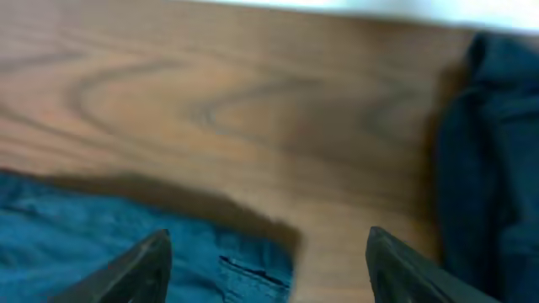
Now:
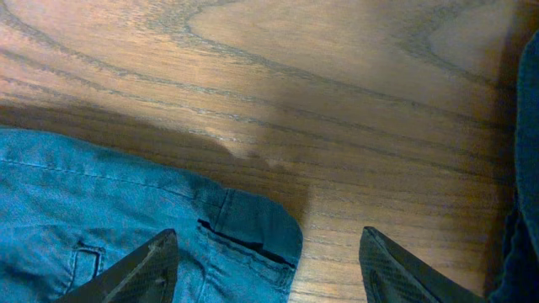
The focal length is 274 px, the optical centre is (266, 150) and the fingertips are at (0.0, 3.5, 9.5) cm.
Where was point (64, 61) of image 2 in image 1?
[117, 142]
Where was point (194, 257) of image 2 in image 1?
[216, 285]
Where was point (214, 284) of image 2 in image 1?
out of view
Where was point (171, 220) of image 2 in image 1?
[200, 257]
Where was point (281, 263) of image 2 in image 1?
[279, 285]
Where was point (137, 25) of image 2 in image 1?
[172, 116]
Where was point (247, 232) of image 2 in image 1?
[254, 264]
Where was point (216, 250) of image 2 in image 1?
[233, 278]
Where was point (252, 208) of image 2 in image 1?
[258, 246]
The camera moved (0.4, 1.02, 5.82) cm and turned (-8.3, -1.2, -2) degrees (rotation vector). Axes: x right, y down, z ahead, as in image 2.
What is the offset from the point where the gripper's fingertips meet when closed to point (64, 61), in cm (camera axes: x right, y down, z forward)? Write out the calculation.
Same point in image 1: (117, 142)
Lens distortion: small
Corrected for the turn = (117, 142) rotated by (8.3, 1.2, 2) degrees = (123, 97)
Parallax in x = 123 - 64 = 59 px
Pixels from centre = 123 - 266 = -143 px
Depth = (focal length · move right - pixels from centre · move ahead) / parallax = (274 · 0.4 - (-143) · 5.82) / 59 = (109.6 - (-832.26)) / 59 = 941.86 / 59 = 16.0 cm
Right of the camera ≈ -12.0 cm
Down from the camera ≈ -5.3 cm
Offset = (right, down, depth) - fingertips = (-12.0, -5.3, 16.0) - (0.0, 3.5, 9.5) = (-12.0, -8.8, 6.5) cm
Between the fingers? no
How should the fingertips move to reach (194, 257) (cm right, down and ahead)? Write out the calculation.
Same point in image 1: (216, 285)
Lens distortion: small
Corrected for the turn = (216, 285) rotated by (8.3, 1.2, 2) degrees = (221, 237)
Parallax in x = 221 - 194 = 27 px
Pixels from centre = 221 - 266 = -45 px
Depth = (focal length · move right - pixels from centre · move ahead) / parallax = (274 · 0.4 - (-45) · 5.82) / 27 = (109.6 - (-261.9)) / 27 = 371.5 / 27 = 13.8 cm
Right of the camera = (x - centre x) · depth / focal length = (194 - 266) · 13.8 / 274 = -3.6 cm
Down from the camera = (y - centre y) · depth / focal length = (257 - 150) · 13.8 / 274 = 5.4 cm
Offset = (right, down, depth) - fingertips = (-3.6, 5.4, 13.8) - (0.0, 3.5, 9.5) = (-3.6, 1.9, 4.3) cm
Between the fingers? no
